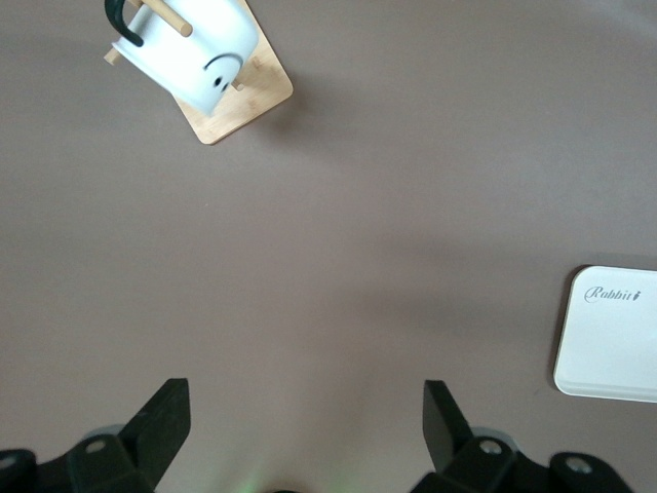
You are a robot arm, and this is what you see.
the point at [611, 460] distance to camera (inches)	27
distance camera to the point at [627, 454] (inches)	27
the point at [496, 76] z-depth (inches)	23
